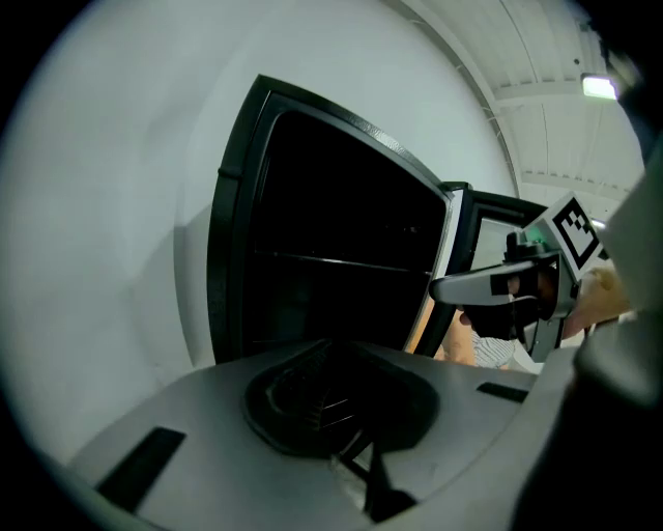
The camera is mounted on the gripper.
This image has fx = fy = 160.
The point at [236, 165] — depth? 109 millimetres
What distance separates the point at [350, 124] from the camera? 143 millimetres
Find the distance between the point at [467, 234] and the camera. 228 millimetres
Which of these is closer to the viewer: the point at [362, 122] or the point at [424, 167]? the point at [362, 122]
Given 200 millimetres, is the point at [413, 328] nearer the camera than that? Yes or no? no
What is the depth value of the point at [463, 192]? 226 millimetres
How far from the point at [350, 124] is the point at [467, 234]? 260 millimetres
